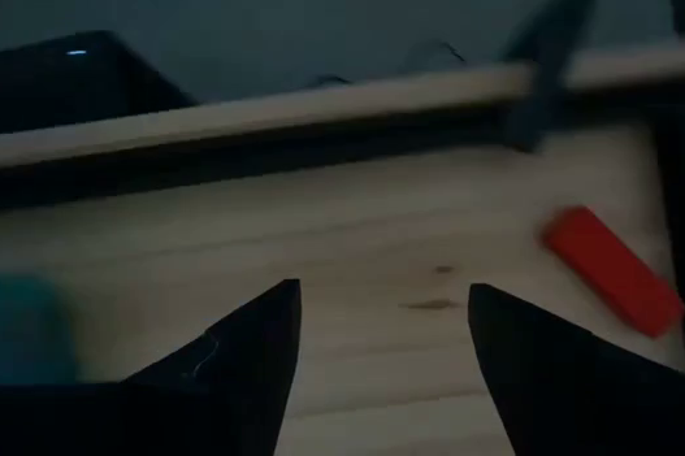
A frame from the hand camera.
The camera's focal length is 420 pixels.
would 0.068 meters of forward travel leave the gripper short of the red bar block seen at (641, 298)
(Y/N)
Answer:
Y
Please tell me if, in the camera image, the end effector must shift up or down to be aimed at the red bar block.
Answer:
down
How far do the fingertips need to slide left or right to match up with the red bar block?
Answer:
right by 0.139 meters
